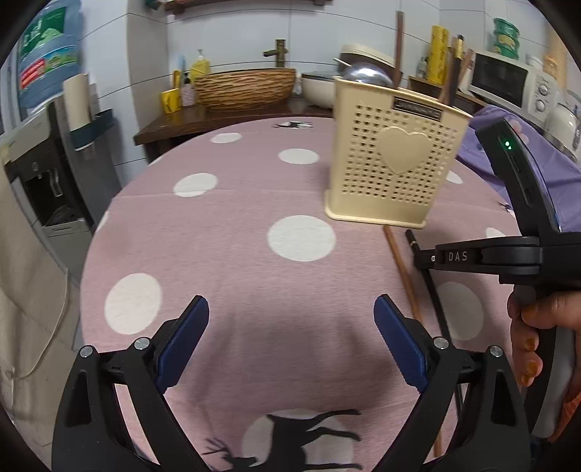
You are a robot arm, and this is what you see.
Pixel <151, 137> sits 58.5 cm from the camera.
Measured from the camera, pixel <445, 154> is 17.7 cm away.
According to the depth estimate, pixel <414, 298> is 17.3 cm from the camera.
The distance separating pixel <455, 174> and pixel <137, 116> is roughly 97.3 cm.
